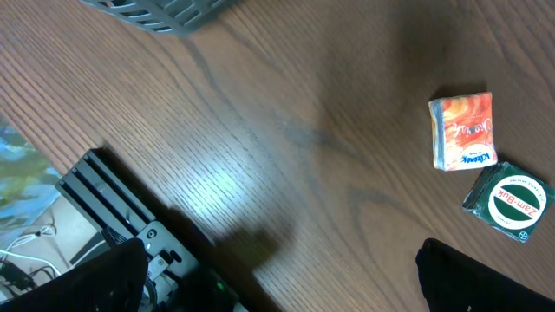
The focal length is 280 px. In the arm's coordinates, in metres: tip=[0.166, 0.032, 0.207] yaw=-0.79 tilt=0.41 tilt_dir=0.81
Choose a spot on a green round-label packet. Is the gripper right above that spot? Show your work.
Green round-label packet: pixel (511, 201)
Spot straight below the gripper: (281, 177)
Offset right in the picture ≈ 0.233 m
Offset up in the picture ≈ -0.019 m
Picture right, in the arm's axes = (cos(yaw), sin(yaw)) = (cos(-0.79), sin(-0.79)) = (0.704, -0.710)
Picture up, in the arm's axes = (-sin(yaw), cos(yaw)) = (0.710, 0.704)
Move = offset right · picture right + offset up · picture up = 0.233 · (0.704, -0.710) + (-0.019) · (0.710, 0.704) = (0.151, -0.179) m
Goal = tip + move = (0.166, 0.032) + (0.151, -0.179) = (0.317, -0.147) m
Length of the move = √(0.151² + (-0.179)²) = 0.234 m
Lined up (within 0.02 m)? 0.234 ≥ 0.02, so no
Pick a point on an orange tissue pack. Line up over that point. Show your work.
Orange tissue pack: pixel (461, 133)
Spot straight below the gripper: (281, 177)
Offset right in the picture ≈ 0.177 m
Offset up in the picture ≈ 0.049 m
Picture right, in the arm's axes = (cos(yaw), sin(yaw)) = (cos(-0.79), sin(-0.79)) = (0.704, -0.710)
Picture up, in the arm's axes = (-sin(yaw), cos(yaw)) = (0.710, 0.704)
Move = offset right · picture right + offset up · picture up = 0.177 · (0.704, -0.710) + 0.049 · (0.710, 0.704) = (0.159, -0.091) m
Goal = tip + move = (0.166, 0.032) + (0.159, -0.091) = (0.325, -0.059) m
Length of the move = √(0.159² + (-0.091)²) = 0.183 m
Lined up already (within 0.02 m)? 0.183 ≥ 0.02, so no
